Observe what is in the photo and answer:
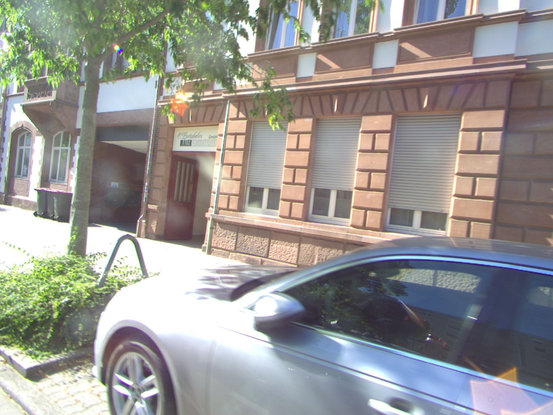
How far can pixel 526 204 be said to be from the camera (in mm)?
5470

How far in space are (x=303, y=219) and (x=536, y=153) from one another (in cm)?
446

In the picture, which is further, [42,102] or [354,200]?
[42,102]

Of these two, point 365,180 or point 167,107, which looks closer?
point 167,107

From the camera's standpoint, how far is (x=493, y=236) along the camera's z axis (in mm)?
5609

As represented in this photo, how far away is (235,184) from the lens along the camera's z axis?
29.0ft

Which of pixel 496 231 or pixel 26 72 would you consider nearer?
pixel 26 72

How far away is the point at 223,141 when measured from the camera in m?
9.36

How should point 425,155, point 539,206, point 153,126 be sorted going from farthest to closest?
point 153,126
point 425,155
point 539,206

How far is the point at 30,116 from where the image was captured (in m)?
14.8

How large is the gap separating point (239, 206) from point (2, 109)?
16393mm

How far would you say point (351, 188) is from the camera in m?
7.30

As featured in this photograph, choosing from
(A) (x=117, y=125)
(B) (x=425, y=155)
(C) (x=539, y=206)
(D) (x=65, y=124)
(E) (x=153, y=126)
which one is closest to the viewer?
(C) (x=539, y=206)

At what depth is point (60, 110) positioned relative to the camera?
1338 centimetres

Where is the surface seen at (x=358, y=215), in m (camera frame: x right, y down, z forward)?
(1.70, 0.16, 6.94)

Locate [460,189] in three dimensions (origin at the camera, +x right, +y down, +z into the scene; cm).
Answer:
(327, -31, 590)

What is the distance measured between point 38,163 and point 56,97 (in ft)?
12.6

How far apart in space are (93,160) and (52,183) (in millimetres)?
13216

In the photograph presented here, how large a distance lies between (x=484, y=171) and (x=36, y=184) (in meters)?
17.1

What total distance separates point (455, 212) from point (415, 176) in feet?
3.31

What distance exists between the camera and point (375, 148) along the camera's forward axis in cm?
685

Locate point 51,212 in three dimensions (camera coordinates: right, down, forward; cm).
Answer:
(-825, 20, 1298)

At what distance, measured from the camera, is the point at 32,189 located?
15.7 meters
